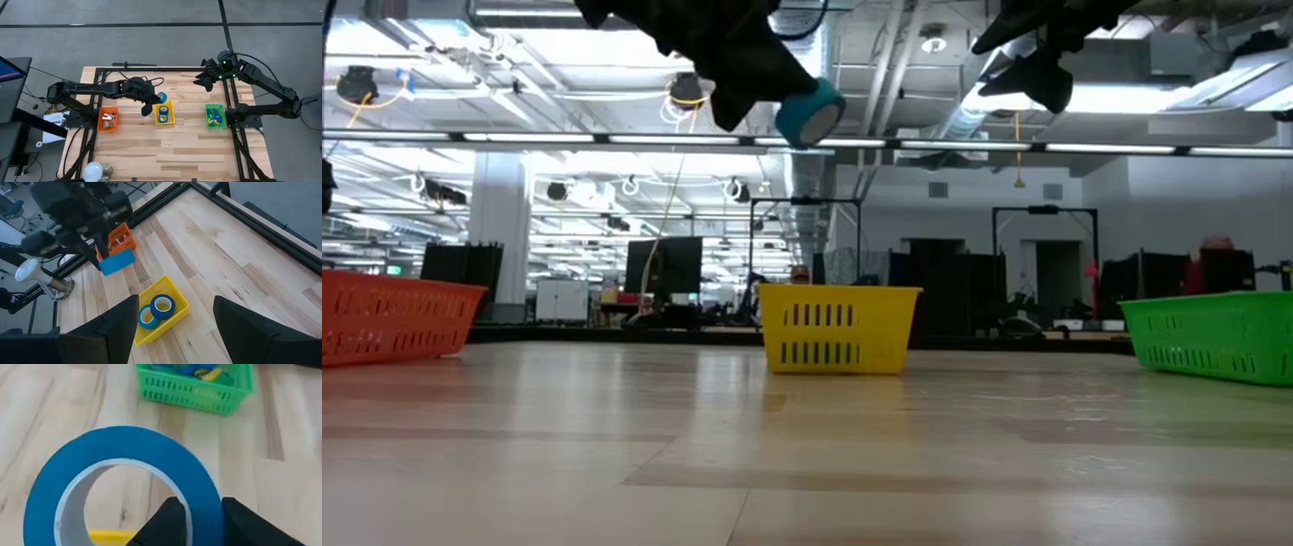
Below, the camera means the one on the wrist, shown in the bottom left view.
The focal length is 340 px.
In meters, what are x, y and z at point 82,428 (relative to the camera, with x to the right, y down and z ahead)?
(-0.094, -0.032, 0.413)

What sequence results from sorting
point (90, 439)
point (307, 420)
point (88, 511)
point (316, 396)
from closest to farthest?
1. point (90, 439)
2. point (88, 511)
3. point (307, 420)
4. point (316, 396)

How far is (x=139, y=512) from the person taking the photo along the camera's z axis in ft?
1.166

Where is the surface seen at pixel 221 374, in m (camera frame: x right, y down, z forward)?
(0.085, -0.113, 0.471)

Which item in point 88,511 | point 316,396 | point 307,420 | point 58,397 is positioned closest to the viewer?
point 88,511

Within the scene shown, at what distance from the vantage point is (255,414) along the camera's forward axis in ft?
1.547

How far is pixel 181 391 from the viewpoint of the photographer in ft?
1.423

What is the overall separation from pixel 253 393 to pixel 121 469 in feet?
0.783

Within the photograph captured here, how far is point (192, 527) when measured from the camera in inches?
3.80

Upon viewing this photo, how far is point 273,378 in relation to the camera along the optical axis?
1.736ft

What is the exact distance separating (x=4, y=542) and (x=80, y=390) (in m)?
0.215

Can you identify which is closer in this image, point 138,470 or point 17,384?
point 138,470

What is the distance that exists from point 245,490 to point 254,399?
0.536ft

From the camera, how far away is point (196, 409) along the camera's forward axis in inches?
18.14

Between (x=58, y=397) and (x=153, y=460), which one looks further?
(x=58, y=397)

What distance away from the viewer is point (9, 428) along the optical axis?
39.8cm

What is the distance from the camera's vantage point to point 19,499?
13.64 inches

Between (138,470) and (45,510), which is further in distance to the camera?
(138,470)

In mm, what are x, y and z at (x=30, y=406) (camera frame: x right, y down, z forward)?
(-159, -59, 423)

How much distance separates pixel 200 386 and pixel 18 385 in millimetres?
232

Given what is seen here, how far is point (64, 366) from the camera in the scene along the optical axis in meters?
0.476

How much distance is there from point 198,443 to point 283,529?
0.142m

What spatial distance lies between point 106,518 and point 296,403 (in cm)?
33.2
